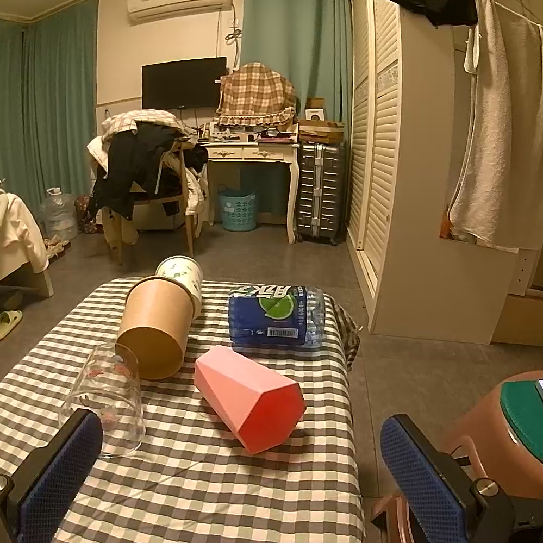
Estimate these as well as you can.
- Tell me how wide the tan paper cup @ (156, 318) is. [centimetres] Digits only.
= 7.2
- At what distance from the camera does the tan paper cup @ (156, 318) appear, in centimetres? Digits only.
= 33.2
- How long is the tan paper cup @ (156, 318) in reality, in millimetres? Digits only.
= 116
